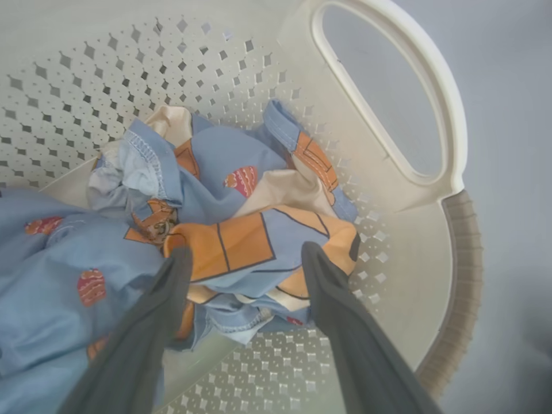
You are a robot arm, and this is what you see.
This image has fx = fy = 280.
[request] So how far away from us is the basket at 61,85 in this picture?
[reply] Depth: 13.8 centimetres.
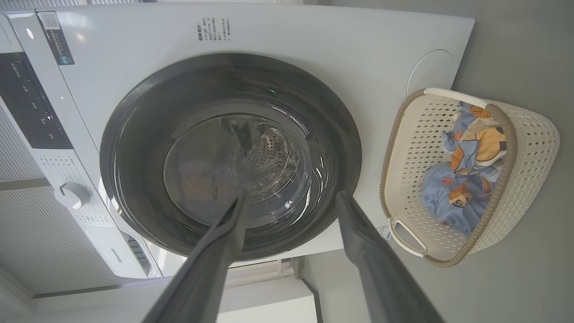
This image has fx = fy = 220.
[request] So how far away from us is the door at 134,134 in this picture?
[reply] Depth: 32.9 centimetres.
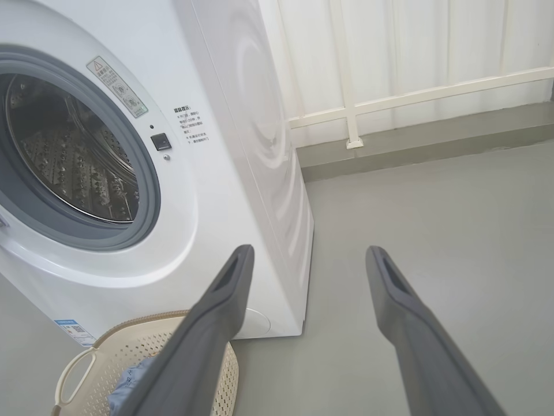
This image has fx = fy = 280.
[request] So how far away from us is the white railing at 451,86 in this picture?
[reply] Depth: 108.3 centimetres.
